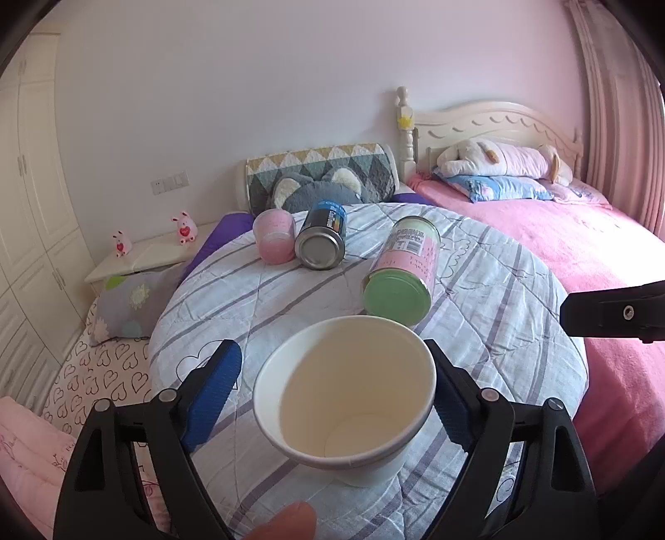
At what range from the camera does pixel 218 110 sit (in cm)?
102.2

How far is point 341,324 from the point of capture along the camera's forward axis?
11.6 cm

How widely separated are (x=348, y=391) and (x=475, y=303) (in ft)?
0.62

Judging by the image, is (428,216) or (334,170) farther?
(334,170)

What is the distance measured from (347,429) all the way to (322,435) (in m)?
0.01

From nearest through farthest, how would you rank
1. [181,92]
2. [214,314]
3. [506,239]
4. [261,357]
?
[261,357] → [214,314] → [506,239] → [181,92]

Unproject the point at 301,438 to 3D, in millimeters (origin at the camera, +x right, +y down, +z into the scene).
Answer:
(-12, 78, 103)

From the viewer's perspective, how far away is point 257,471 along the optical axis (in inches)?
5.05

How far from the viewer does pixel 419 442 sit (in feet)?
0.44

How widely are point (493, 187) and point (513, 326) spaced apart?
3.452ft

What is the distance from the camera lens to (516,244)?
1.099ft

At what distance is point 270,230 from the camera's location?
1.116 ft

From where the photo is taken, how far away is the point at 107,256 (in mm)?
1333

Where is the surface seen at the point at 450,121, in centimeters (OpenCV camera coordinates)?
(66.5, -81.7, 108.8)

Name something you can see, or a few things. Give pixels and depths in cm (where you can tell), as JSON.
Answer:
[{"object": "dark blue can", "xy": [322, 245], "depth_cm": 31.6}, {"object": "nightstand", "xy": [146, 258], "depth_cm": 109.9}, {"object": "white paper cup", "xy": [345, 399], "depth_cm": 12.5}, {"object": "pink cup", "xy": [274, 241], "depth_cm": 34.2}, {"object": "pink-and-green can", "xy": [403, 274], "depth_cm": 20.3}, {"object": "pink bed", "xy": [582, 249]}]

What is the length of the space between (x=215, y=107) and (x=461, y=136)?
1317mm

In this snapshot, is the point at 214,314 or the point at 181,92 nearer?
the point at 214,314

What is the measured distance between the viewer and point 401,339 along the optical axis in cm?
10.6
